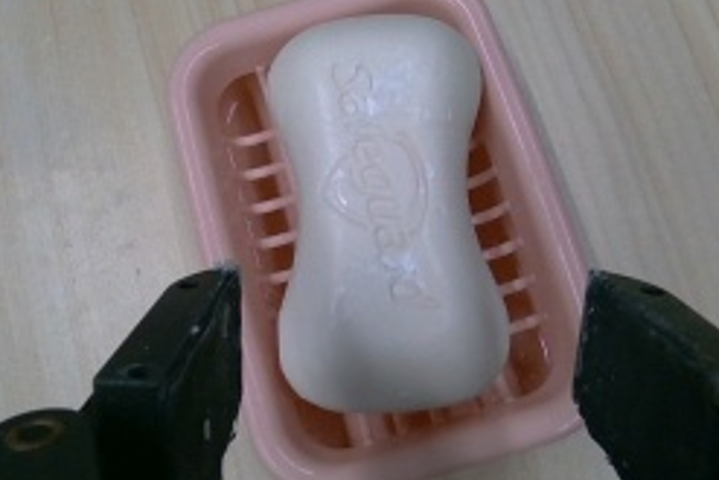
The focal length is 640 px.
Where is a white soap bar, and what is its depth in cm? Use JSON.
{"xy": [382, 231], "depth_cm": 13.0}
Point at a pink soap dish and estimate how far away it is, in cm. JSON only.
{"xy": [213, 77], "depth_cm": 15.8}
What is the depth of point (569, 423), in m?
0.14
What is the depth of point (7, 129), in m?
0.20
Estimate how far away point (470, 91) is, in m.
0.14
